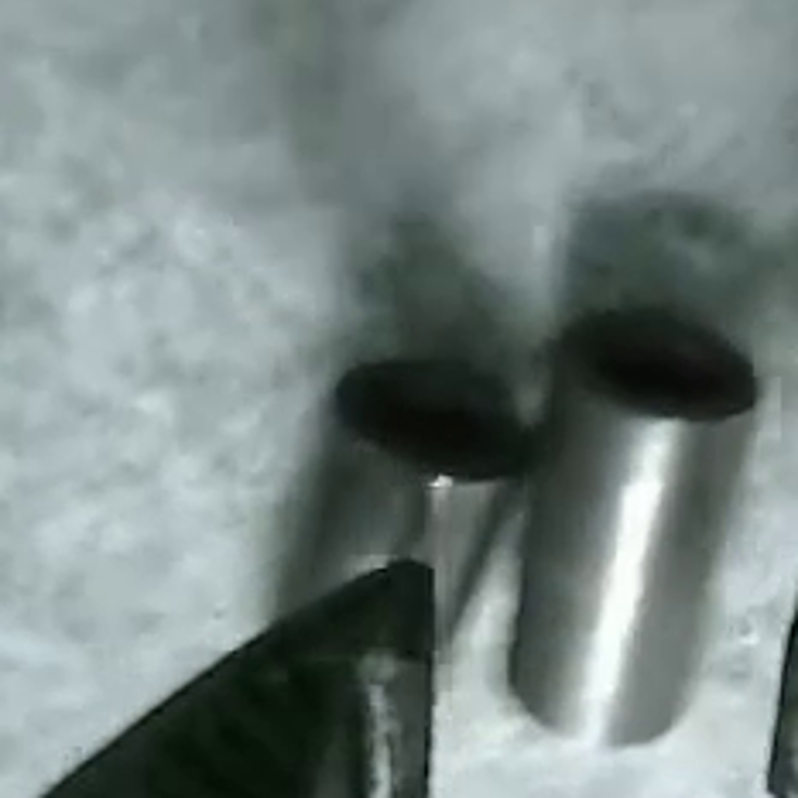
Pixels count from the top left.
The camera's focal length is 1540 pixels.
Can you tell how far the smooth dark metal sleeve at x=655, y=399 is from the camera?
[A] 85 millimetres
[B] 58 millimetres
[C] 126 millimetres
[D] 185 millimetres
[C]
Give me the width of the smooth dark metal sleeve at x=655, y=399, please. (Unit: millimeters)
17 millimetres.
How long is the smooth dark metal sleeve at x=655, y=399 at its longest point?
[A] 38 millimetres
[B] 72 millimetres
[A]
